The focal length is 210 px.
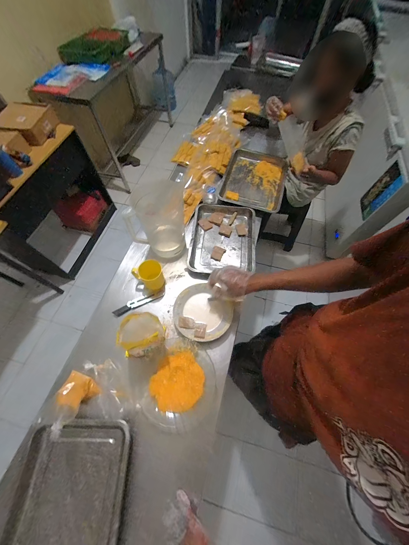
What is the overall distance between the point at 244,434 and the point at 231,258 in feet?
3.64

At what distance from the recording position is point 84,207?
1.72m

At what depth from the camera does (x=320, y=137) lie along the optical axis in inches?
42.88

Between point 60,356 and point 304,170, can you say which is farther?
point 60,356

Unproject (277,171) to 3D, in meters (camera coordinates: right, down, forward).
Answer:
(0.379, -0.524, 1.068)

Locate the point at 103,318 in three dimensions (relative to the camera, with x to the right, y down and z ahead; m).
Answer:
(-0.389, 0.176, 0.787)

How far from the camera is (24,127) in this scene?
4.033 feet

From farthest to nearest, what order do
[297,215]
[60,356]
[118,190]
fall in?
[118,190]
[60,356]
[297,215]

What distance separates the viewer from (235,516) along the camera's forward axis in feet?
3.39

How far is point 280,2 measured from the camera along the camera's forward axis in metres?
1.13

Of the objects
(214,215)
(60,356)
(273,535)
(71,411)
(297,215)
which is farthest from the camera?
(60,356)

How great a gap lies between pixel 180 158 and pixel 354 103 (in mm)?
837

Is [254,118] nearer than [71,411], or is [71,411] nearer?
[71,411]

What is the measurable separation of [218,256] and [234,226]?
0.571ft

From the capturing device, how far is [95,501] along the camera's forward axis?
49.8 centimetres

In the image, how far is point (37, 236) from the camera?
5.024ft

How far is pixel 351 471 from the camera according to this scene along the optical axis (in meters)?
0.27

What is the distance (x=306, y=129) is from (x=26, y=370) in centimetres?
251.7

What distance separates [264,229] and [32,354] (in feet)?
7.00

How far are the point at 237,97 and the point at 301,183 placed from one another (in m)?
0.67

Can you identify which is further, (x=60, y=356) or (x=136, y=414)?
(x=60, y=356)

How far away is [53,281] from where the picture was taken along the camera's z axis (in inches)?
61.31

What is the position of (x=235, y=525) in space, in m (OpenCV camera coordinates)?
(0.154, 1.248, 1.012)
